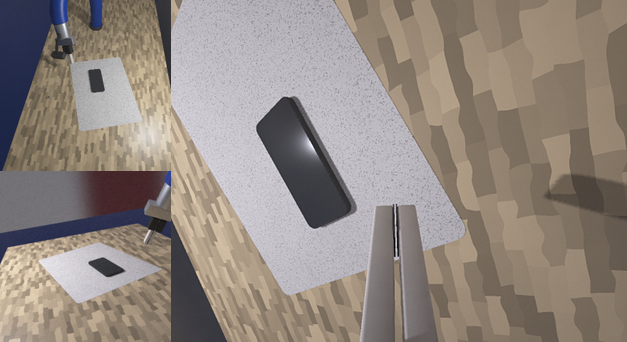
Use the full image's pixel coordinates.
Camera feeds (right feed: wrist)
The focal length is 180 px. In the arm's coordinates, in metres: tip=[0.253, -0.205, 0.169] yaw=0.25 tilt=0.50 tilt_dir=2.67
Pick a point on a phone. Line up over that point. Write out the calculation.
Phone: at (302, 164)
Going straight down, the gripper lands at: (427, 178)
Gap right in the image ≈ -0.141 m
Gap up in the image ≈ 0.010 m
Image right, in the arm's axes = (cos(yaw), sin(yaw)) = (cos(0.25), sin(0.25)) = (0.969, 0.247)
Image up, in the arm's axes = (-sin(yaw), cos(yaw)) = (-0.247, 0.969)
Move = gap right * image right + gap up * image up = -0.141 * (0.969, 0.247) + 0.010 * (-0.247, 0.969) = (-0.139, -0.025) m
Target = tip + move = (0.253, -0.205) + (-0.139, -0.025) = (0.114, -0.230) m
Length of the move = sqrt((-0.139)^2 + (-0.025)^2) = 0.141 m
Lined up before moving (within 0.02 m)? 0.141 >= 0.02, so no
